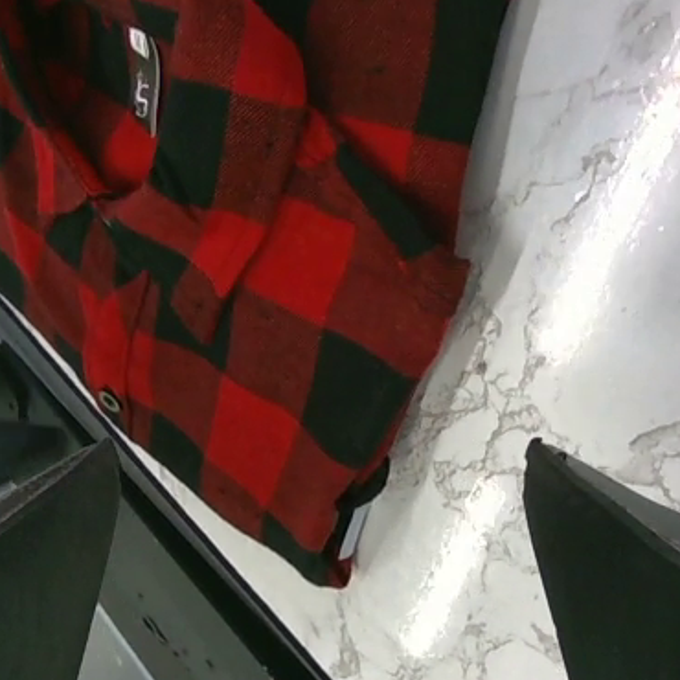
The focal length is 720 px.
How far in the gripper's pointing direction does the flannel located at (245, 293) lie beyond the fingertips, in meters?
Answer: 0.098 m
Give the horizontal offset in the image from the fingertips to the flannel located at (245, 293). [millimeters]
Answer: 26 mm left
